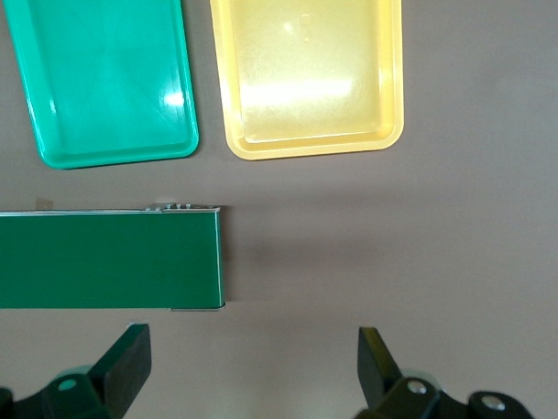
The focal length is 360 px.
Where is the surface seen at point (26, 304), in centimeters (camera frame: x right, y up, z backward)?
(-39.2, -14.8, -54.8)

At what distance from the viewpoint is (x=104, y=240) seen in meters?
0.526

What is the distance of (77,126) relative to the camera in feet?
1.830

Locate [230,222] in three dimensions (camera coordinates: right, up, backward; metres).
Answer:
(-0.080, -0.021, -0.584)

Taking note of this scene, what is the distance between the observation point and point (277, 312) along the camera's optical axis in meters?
0.615

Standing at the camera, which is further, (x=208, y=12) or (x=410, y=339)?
(x=410, y=339)

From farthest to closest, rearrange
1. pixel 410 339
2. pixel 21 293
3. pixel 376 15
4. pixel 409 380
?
pixel 410 339 > pixel 21 293 > pixel 376 15 > pixel 409 380

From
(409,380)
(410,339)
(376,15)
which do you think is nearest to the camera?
(409,380)

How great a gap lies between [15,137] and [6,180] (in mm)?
72

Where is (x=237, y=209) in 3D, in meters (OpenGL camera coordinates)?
(-0.067, 0.000, -0.579)

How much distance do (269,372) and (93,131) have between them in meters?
0.509

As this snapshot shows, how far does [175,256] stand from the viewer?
52.9 centimetres

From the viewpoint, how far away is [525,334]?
0.611 metres

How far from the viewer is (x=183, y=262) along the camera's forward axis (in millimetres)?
531

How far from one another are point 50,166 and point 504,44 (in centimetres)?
71.2

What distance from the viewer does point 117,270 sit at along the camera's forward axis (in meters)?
0.534

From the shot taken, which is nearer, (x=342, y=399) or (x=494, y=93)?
(x=494, y=93)

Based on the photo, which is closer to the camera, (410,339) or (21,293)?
(21,293)

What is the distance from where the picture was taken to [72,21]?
0.526 m

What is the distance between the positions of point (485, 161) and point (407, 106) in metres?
0.153

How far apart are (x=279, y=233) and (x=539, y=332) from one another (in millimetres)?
486

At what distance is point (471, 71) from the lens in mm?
526

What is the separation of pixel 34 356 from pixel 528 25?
0.984 meters
